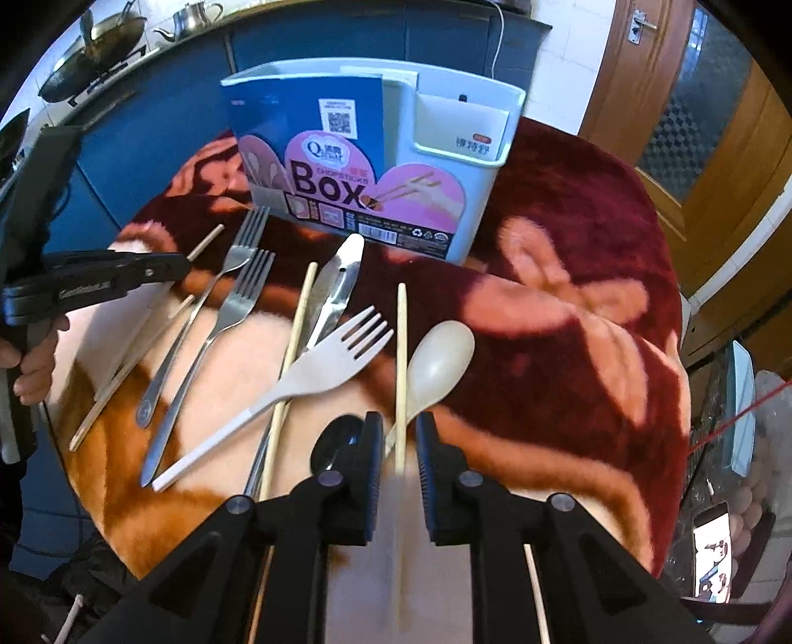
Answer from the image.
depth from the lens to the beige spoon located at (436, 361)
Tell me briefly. I'd say 15.6 cm.
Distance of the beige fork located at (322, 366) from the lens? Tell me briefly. I'd say 14.6 cm.
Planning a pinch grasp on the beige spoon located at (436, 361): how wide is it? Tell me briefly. Roughly 2.7 cm.
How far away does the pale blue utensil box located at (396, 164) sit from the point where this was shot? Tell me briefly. 13.9 cm, roughly.
